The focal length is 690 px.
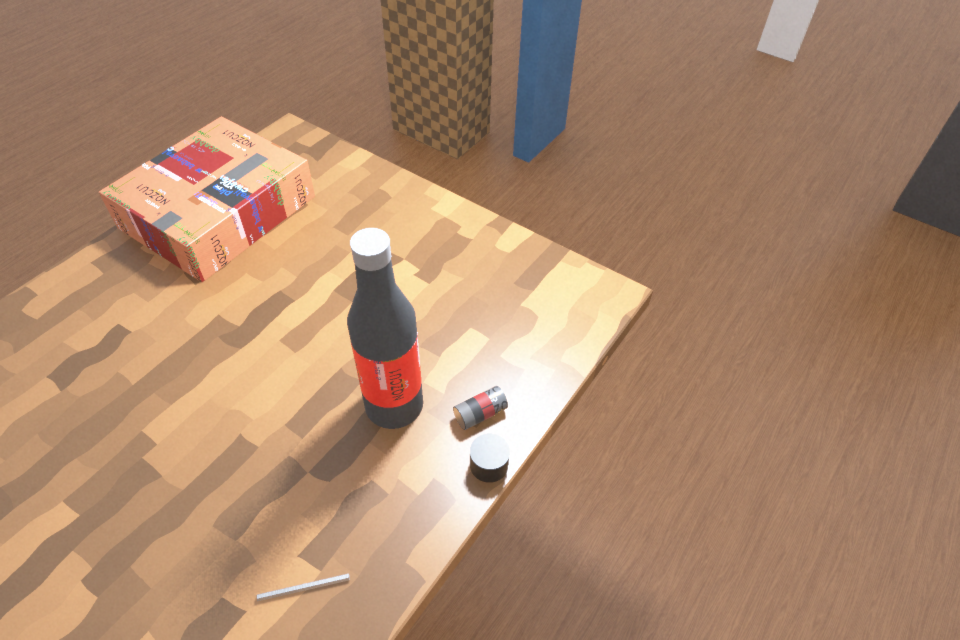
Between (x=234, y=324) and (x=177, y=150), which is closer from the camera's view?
(x=234, y=324)

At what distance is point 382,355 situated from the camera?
23.50 inches

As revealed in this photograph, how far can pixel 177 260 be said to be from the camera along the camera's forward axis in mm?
813

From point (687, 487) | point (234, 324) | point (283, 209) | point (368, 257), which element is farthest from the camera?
point (687, 487)

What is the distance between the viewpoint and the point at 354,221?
2.898ft

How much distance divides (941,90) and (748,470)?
200.3 cm

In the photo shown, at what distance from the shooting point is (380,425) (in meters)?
0.692

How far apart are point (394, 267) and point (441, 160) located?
5.307ft

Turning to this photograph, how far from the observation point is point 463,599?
4.761 ft

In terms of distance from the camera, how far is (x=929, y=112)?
2602 mm

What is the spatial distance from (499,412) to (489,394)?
23mm

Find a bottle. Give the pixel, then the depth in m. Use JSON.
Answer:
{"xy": [383, 335], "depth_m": 0.581}

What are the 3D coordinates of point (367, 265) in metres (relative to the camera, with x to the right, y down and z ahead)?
(-0.086, -0.042, 0.532)

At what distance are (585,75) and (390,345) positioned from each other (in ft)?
7.891

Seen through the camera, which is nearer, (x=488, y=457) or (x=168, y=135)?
(x=488, y=457)

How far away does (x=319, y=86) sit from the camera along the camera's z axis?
8.695 ft

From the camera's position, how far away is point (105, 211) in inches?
86.16

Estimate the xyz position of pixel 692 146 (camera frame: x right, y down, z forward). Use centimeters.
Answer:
(75.1, -61.3, 244.8)
